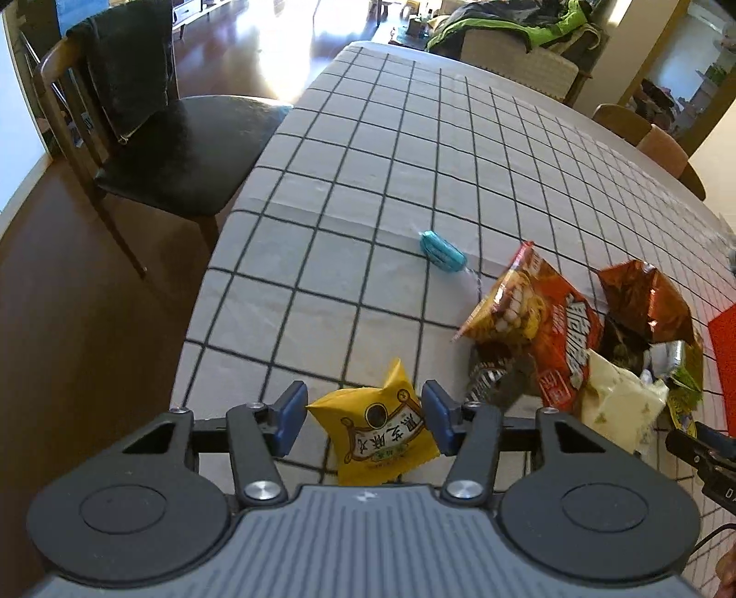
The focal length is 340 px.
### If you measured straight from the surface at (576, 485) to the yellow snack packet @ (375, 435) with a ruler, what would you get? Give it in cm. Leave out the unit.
9.6

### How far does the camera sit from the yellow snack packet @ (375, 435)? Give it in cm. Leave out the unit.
13.9

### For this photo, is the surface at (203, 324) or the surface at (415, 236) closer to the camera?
surface at (203, 324)

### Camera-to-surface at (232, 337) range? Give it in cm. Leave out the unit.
17.7

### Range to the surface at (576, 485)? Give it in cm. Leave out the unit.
5.4

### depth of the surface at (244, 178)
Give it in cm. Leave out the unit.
62.4

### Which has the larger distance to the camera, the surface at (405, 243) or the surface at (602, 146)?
surface at (602, 146)

